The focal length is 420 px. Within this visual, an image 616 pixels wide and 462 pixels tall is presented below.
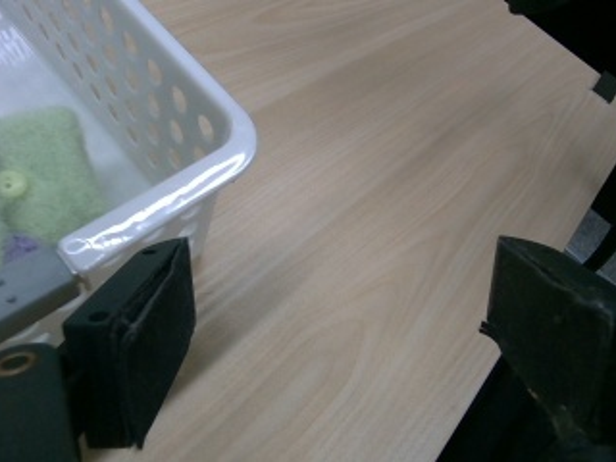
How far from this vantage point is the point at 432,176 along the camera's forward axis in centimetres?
26.3

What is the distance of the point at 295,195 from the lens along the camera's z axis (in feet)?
0.735

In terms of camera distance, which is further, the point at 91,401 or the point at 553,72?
the point at 553,72

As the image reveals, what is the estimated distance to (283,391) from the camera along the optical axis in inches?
6.73

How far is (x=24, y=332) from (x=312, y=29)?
0.286 m

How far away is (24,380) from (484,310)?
0.213 m

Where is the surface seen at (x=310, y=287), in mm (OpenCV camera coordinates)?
(1, 27, 199)

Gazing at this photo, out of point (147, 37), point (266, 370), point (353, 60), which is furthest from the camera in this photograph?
point (353, 60)

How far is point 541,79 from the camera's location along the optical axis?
0.366m

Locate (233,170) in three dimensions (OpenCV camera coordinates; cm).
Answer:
(-2.1, -1.7, 11.8)

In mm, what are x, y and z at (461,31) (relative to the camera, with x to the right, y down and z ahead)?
(137, -178, 370)

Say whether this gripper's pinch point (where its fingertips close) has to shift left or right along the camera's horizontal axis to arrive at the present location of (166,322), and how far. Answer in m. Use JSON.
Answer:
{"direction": "left", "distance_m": 0.037}

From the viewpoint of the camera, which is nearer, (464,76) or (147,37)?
(147,37)

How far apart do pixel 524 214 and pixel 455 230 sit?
2.35 inches

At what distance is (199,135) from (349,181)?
11.3cm

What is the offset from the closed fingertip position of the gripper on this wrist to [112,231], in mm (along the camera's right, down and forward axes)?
(-57, -6, -13)

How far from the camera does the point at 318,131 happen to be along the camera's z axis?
0.833 feet

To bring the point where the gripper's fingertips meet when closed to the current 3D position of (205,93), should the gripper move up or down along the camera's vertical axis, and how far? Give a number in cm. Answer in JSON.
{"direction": "up", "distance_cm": 5.0}

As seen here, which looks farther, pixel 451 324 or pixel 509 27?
pixel 509 27

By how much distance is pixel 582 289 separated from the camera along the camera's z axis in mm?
69

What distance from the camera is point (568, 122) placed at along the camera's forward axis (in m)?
0.342

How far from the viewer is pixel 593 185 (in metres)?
0.307

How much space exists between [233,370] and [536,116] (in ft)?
1.009

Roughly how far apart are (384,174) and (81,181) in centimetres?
16.3

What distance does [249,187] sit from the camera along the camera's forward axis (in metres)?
0.218

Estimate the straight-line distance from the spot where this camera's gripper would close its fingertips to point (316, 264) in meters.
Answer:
0.094

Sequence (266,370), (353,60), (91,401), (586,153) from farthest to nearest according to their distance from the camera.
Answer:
(586,153), (353,60), (266,370), (91,401)
